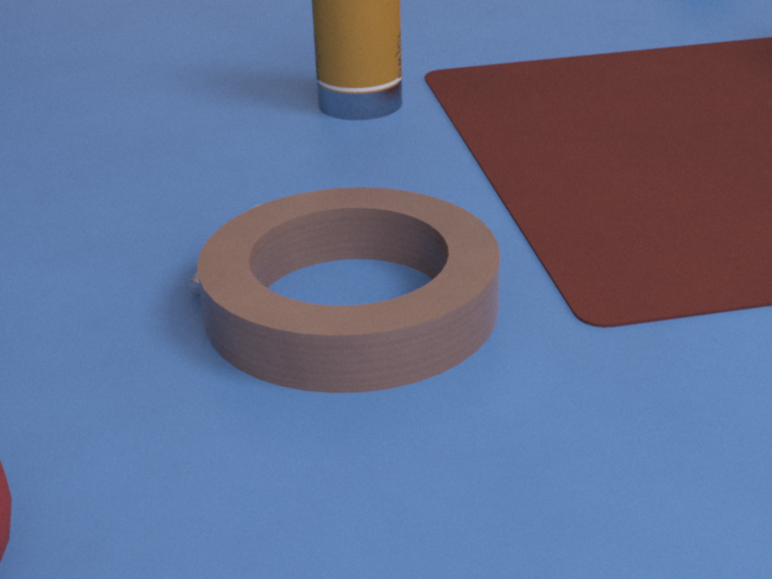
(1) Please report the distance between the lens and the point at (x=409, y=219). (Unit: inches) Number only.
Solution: 18.5
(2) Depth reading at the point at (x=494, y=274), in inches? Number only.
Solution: 16.8
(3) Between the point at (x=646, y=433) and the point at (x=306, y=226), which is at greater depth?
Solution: point at (x=306, y=226)
